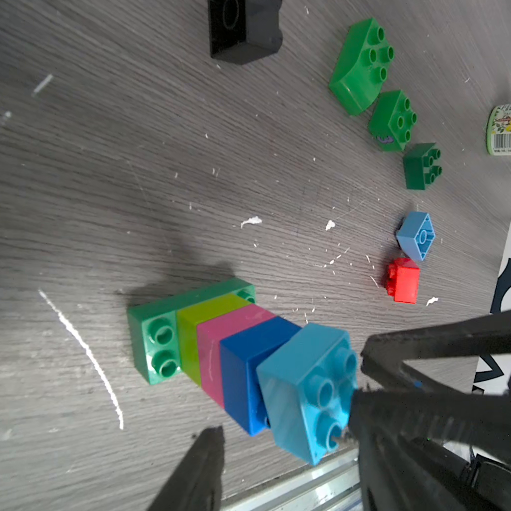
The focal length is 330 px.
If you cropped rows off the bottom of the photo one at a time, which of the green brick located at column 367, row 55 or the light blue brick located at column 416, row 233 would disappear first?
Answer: The light blue brick
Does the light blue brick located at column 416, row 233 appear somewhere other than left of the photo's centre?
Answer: Yes
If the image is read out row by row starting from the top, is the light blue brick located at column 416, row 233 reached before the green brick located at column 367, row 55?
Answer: No
